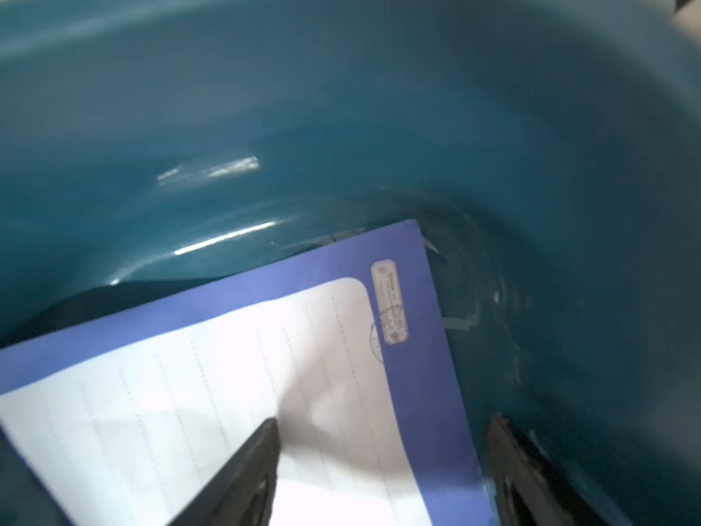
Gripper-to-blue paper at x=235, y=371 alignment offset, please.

0.047 metres left / 0.020 metres up.

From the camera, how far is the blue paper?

Approximately 0.091 metres.

